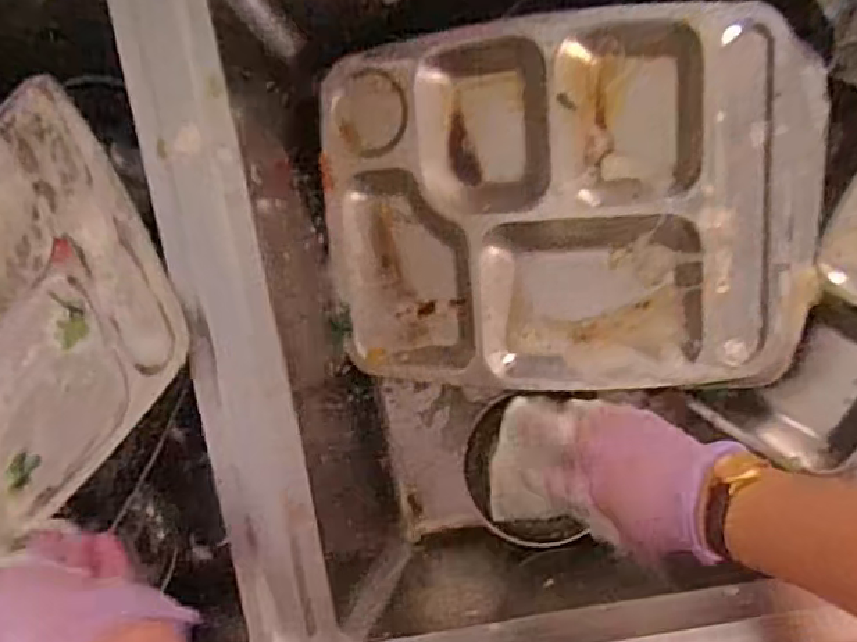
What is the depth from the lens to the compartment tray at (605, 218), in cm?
58.6
